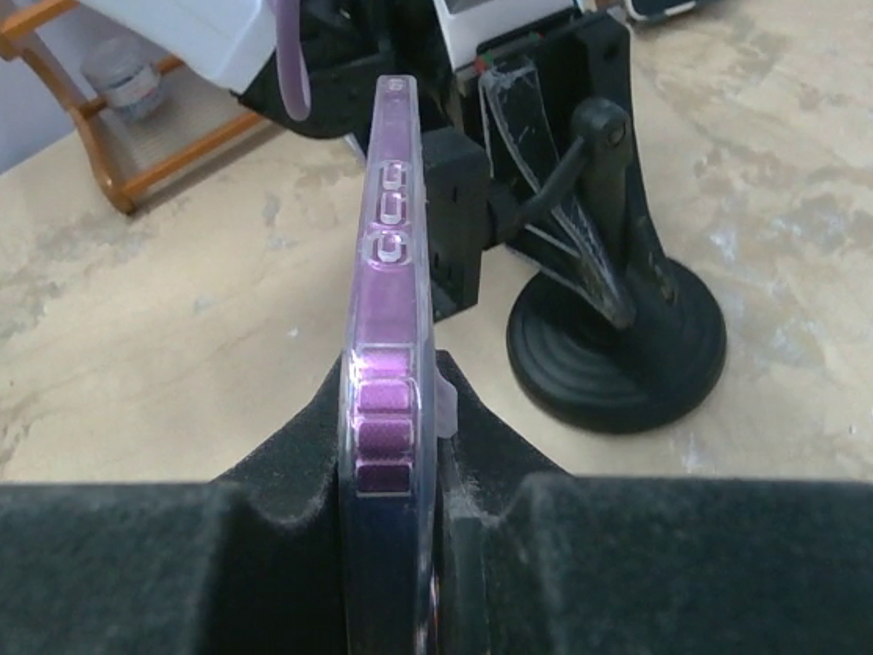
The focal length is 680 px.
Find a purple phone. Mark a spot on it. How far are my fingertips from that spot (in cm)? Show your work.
Where the fingertips would meet: pixel (398, 359), depth ≈ 15.0 cm
Purple phone: pixel (386, 416), depth ≈ 7.8 cm
Ahead = object depth - fingertip depth = 7.8 - 15.0 = -7.2 cm
Right of the fingertips ≈ -0.1 cm
Down from the fingertips ≈ -0.1 cm
Straight-line distance = sqrt(ahead^2 + right^2 + down^2) = sqrt((-7.2)^2 + (-0.1)^2 + (-0.1)^2) = 7.2 cm
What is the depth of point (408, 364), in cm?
8.2
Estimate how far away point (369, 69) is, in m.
0.337
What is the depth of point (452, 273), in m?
0.259
